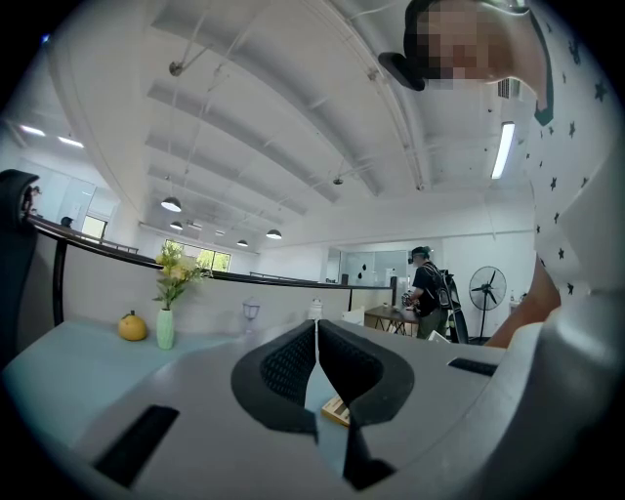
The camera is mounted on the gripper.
Input: Estimate the distance from the camera to the point at [252, 279]. Answer in m.
Output: Approx. 0.68 meters
Input: camera to the point at [387, 312] distance pls
Answer in m.
Output: Approx. 1.65 meters
Input: How much farther into the scene does the point at [427, 234] lie than the point at [268, 116], in m?
Output: Approx. 1.33 meters
Input: I'd like the distance from the camera to the point at [224, 201]. Answer in m.
Output: Approx. 4.79 meters
Input: Need depth of the point at [265, 193] from the camera. Answer in m.
Output: Approx. 4.63 meters
Input: How far from the camera would you say the point at [235, 158] is, in m?
Output: Approx. 3.33 meters
